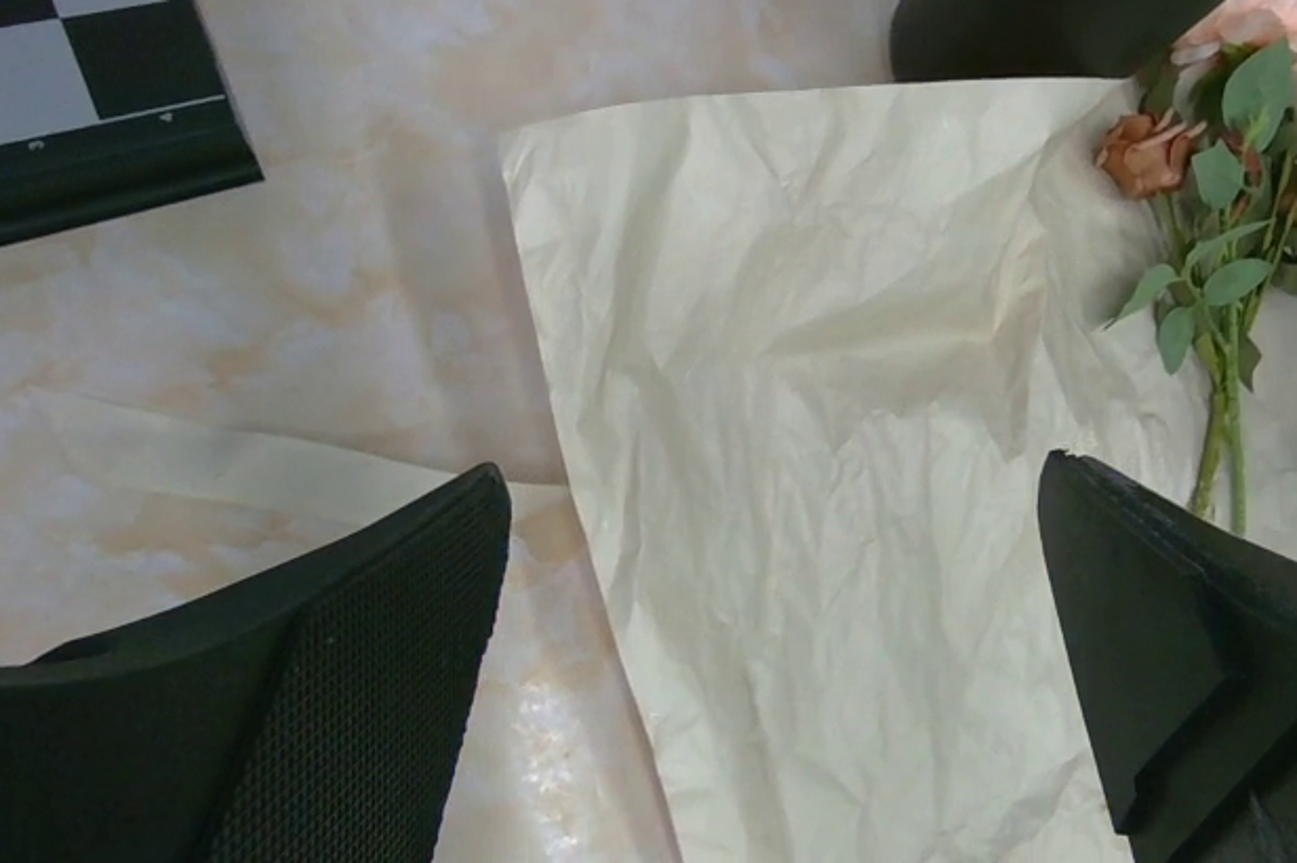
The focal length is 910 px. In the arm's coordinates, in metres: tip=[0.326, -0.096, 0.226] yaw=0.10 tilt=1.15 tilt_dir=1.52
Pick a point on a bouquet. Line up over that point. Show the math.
Bouquet: at (1213, 152)
Where the gripper would land: (630, 539)
Error right in the image ≈ 0.262 m
Error up in the image ≈ 0.182 m
Image right, in the arm's axes = (cos(yaw), sin(yaw)) = (cos(0.10), sin(0.10)) = (0.995, 0.100)
Image up, in the arm's axes = (-sin(yaw), cos(yaw)) = (-0.100, 0.995)
Move = error right * image right + error up * image up = 0.262 * (0.995, 0.100) + 0.182 * (-0.100, 0.995) = (0.242, 0.207) m
New position = tip + move = (0.326, -0.096) + (0.242, 0.207) = (0.568, 0.111) m
Length of the move = sqrt(0.242^2 + 0.207^2) = 0.318 m
Lined up before the move (within 0.02 m)? 0.318 >= 0.02, so no
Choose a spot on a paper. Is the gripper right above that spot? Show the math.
Paper: at (828, 266)
Where the gripper would land: (630, 539)
Error right in the image ≈ 0.067 m
Error up in the image ≈ 0.100 m
Image right, in the arm's axes = (cos(yaw), sin(yaw)) = (cos(0.10), sin(0.10)) = (0.995, 0.100)
Image up, in the arm's axes = (-sin(yaw), cos(yaw)) = (-0.100, 0.995)
Move = error right * image right + error up * image up = 0.067 * (0.995, 0.100) + 0.100 * (-0.100, 0.995) = (0.057, 0.106) m
New position = tip + move = (0.326, -0.096) + (0.057, 0.106) = (0.383, 0.010) m
Length of the move = sqrt(0.057^2 + 0.106^2) = 0.120 m
Lined up (within 0.02 m)? 0.120 >= 0.02, so no
